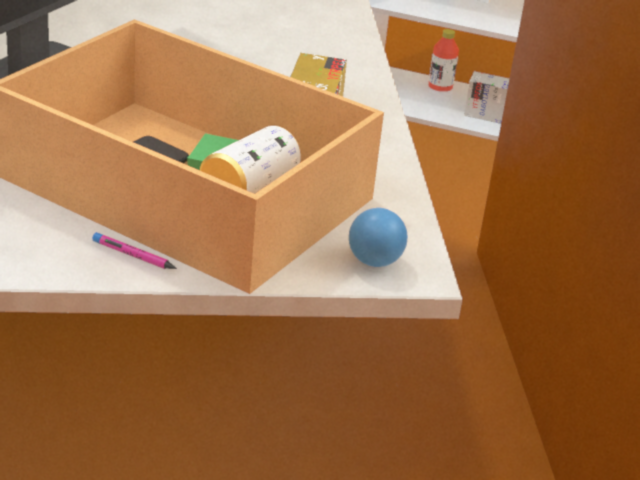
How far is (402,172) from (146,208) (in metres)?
0.372

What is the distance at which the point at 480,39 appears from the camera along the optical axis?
3.571 metres

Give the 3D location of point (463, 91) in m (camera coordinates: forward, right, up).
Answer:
(3.251, 0.371, 0.384)

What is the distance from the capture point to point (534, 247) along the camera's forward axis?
2233 millimetres

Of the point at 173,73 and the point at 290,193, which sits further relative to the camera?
the point at 173,73

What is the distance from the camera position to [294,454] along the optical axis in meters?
2.082

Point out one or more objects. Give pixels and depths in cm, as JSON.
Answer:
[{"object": "can", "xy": [255, 159], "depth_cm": 143.1}, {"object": "marker", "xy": [132, 251], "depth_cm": 138.9}]

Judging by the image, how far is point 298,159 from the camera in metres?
1.498

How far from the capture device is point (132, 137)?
5.296 ft

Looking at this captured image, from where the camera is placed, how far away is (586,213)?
6.442 ft

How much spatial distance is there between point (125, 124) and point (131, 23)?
131 mm

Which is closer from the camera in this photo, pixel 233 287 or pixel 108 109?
pixel 233 287

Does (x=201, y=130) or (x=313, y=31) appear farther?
(x=313, y=31)

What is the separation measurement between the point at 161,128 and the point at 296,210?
1.110 feet

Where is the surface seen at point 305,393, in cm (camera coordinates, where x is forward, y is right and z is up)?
(221.4, -2.6, -27.0)

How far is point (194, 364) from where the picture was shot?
2.254 m

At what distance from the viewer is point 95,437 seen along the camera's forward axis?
6.805 feet

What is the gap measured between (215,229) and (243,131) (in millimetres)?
292
